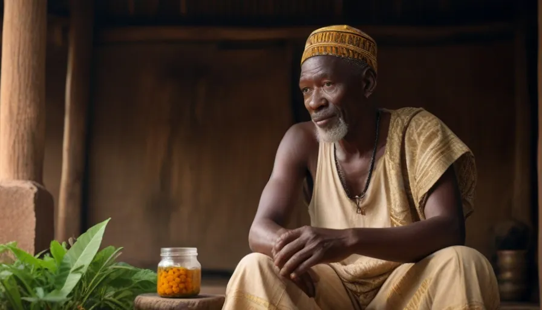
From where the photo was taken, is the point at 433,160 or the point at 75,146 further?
the point at 75,146

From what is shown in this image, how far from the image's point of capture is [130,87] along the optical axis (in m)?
6.12

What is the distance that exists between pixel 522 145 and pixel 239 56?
2.21 metres

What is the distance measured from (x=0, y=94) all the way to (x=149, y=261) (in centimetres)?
197

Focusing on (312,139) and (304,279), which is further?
(312,139)

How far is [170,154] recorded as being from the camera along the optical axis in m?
6.08

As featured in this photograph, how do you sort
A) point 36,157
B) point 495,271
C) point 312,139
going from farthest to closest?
point 495,271
point 36,157
point 312,139

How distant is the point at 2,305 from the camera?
12.1 ft

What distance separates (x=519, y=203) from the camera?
18.6 feet

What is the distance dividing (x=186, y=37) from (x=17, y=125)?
1.93m

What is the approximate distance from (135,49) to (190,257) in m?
3.13

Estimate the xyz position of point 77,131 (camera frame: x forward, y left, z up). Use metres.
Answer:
(5.90, 1.46, 0.18)

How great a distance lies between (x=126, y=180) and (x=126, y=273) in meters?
2.00

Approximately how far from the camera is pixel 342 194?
355 cm

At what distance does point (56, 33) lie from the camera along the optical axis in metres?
6.03

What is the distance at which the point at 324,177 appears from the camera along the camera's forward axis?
362cm

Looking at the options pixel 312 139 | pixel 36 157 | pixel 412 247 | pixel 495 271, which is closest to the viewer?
pixel 412 247

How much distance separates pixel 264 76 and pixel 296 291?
3.17 meters

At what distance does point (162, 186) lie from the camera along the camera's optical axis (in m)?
6.07

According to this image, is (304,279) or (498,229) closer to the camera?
(304,279)

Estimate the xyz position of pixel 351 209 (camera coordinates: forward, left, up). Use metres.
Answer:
(3.53, -0.36, -0.25)

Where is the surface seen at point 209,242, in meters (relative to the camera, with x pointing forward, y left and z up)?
(5.98, 0.47, -0.67)

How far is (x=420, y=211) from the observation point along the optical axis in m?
3.33
